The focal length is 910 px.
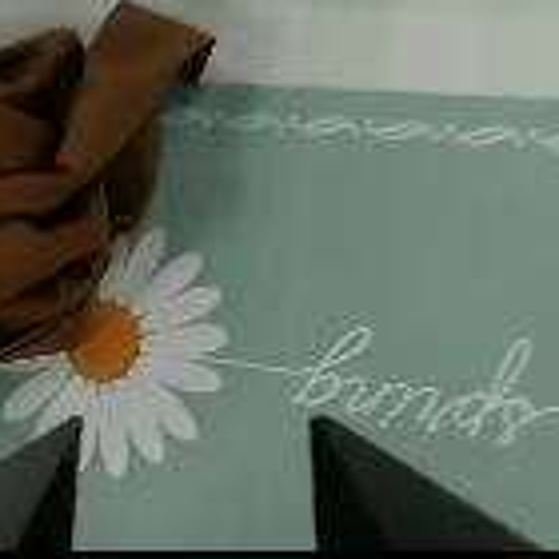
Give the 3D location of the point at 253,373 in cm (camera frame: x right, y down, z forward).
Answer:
(-1.2, 4.2, 41.2)

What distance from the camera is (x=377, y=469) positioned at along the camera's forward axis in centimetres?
16.7

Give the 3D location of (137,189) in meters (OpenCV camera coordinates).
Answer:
(-0.067, -0.043, 0.430)

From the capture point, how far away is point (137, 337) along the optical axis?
0.426 metres

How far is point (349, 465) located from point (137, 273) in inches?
10.97

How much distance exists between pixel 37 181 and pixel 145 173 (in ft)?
0.184

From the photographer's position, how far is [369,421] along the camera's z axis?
1.306 ft

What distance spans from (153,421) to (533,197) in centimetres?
19.4

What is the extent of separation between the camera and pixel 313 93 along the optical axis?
435 millimetres

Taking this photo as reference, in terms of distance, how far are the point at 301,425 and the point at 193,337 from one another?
0.209 feet

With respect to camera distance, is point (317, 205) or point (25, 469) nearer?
point (25, 469)

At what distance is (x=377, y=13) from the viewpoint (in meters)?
0.438

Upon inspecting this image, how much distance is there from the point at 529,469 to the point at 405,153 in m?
0.145

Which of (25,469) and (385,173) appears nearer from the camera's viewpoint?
(25,469)

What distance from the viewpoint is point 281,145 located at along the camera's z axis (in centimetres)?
43.3

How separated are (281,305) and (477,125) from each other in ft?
0.387

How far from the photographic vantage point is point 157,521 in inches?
16.04

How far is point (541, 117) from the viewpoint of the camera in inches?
16.23

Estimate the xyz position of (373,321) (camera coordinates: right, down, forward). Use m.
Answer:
(0.041, 0.018, 0.407)

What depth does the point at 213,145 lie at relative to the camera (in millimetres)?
439
